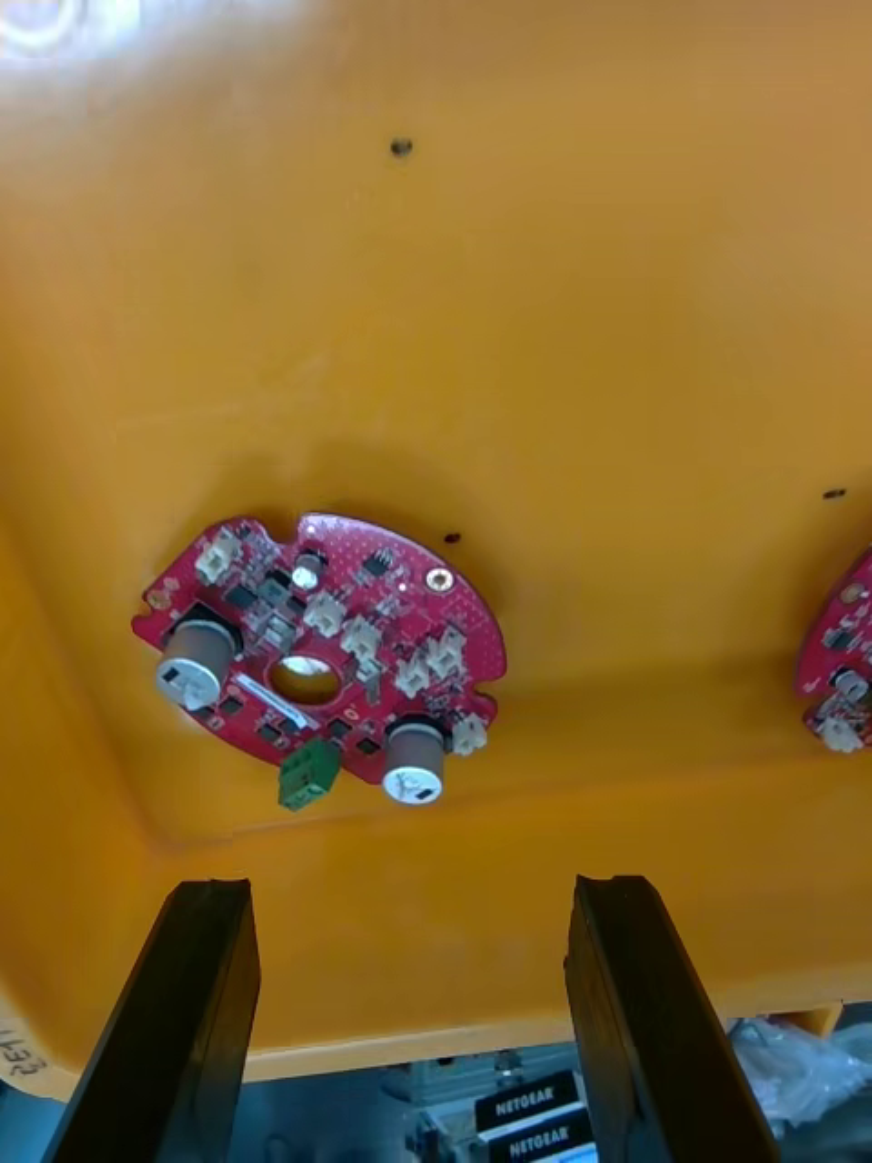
(1) Identify the silver cylinder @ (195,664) and give its position relative to the camera as x, y, z in millimeters, using the axes x right, y up, z forward.
Solution: (-51, -23, 164)
